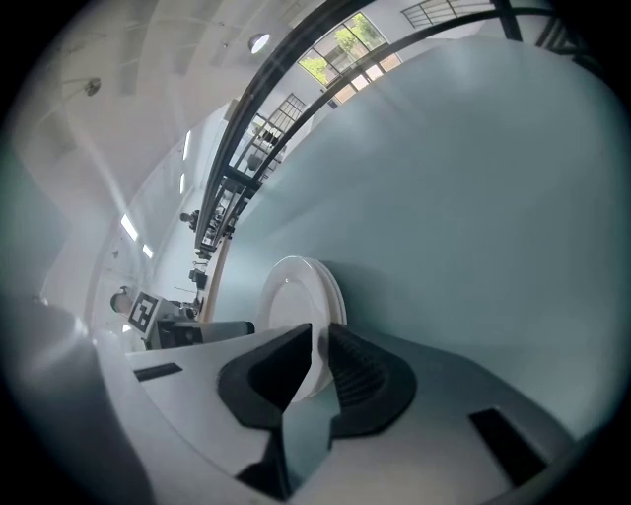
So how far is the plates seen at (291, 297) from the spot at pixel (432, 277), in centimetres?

13.6

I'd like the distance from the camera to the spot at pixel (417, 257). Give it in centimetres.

9.9

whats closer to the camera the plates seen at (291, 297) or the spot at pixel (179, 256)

plates seen at (291, 297)

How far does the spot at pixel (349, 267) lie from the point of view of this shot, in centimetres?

14.2

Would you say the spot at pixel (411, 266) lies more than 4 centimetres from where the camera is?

yep

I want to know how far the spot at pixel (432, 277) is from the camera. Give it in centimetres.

8.7

